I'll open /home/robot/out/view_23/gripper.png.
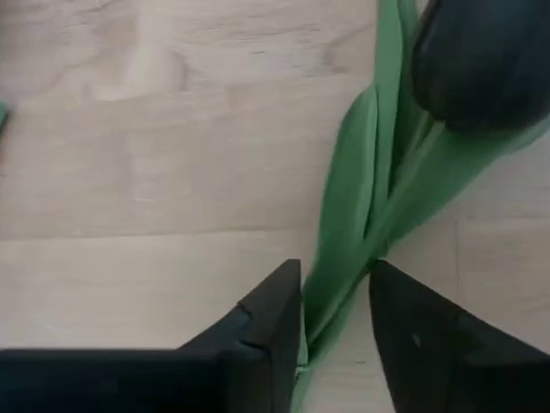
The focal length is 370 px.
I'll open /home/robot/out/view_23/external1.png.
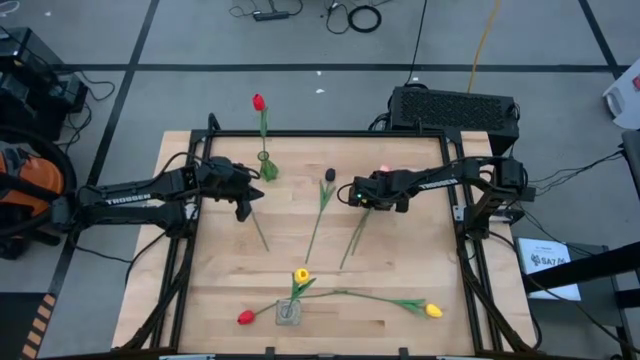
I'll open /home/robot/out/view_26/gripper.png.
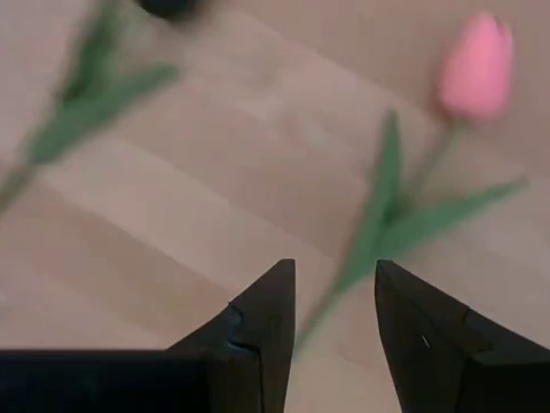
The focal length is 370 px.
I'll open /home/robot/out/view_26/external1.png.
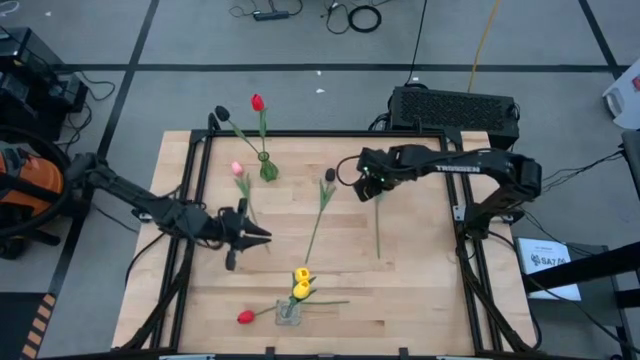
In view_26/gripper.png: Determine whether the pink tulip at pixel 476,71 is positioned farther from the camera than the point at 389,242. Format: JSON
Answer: {"result": false}
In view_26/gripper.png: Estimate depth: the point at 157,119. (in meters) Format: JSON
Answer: {"result_m": 0.213}
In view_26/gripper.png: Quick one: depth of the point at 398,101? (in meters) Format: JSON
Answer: {"result_m": 0.194}
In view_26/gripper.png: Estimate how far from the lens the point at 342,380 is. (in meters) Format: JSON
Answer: {"result_m": 0.208}
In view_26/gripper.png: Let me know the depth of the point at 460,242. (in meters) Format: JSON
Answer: {"result_m": 0.194}
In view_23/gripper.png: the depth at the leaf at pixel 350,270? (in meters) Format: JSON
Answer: {"result_m": 0.109}
